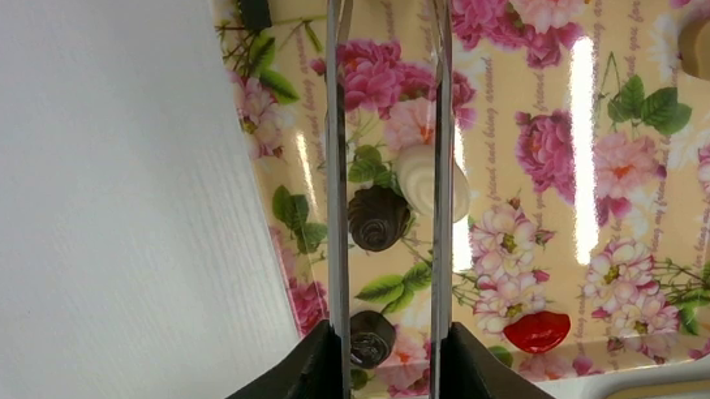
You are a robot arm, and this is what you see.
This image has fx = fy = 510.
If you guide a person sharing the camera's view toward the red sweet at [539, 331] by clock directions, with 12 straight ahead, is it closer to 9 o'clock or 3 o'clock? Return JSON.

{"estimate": "3 o'clock"}

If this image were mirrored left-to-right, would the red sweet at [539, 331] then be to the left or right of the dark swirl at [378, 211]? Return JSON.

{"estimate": "left"}

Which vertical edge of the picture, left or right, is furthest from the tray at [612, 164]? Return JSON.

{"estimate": "left"}

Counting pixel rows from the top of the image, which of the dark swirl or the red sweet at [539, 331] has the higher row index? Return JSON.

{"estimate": "the red sweet"}

